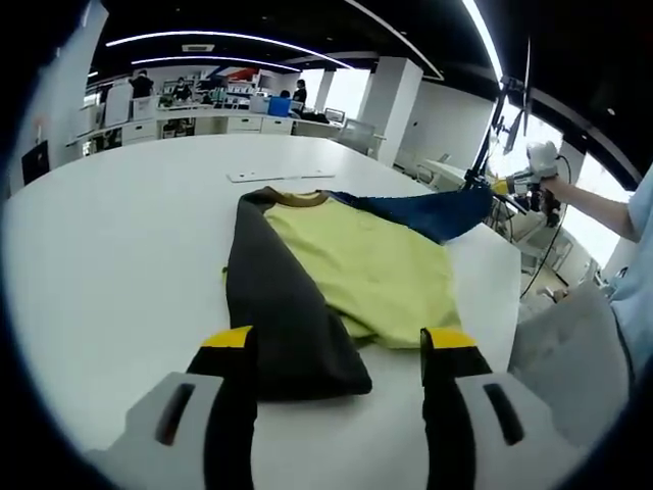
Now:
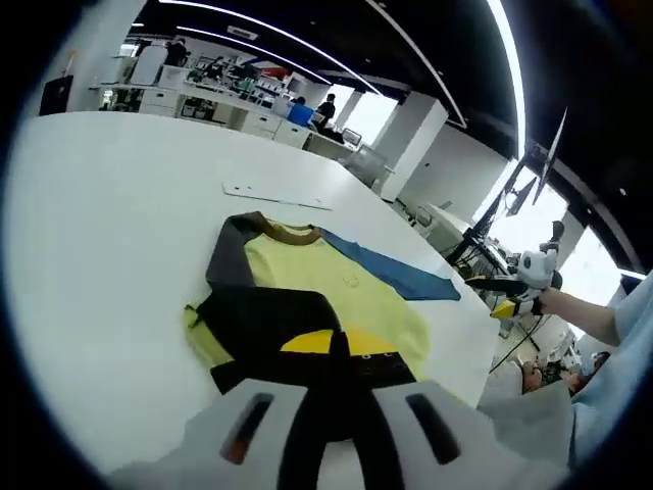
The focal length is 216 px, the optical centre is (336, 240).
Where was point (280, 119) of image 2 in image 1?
[261, 116]
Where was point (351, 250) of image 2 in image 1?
[361, 203]
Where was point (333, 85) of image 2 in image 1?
[302, 71]
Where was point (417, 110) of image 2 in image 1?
[391, 74]
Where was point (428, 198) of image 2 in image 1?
[424, 155]
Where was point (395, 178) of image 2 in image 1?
[387, 143]
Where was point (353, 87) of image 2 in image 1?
[322, 68]
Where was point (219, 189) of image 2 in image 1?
[225, 180]
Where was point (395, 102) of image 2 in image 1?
[367, 72]
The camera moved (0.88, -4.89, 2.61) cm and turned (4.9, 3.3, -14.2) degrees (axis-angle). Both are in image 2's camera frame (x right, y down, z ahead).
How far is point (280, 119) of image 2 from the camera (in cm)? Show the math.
Match in image 1: (261, 116)
Lens distortion: too large to triangulate
Estimated depth ~ 203.4 cm
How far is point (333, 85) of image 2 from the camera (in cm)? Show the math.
Match in image 1: (302, 71)
Lens distortion: too large to triangulate
Estimated depth ~ 591.4 cm
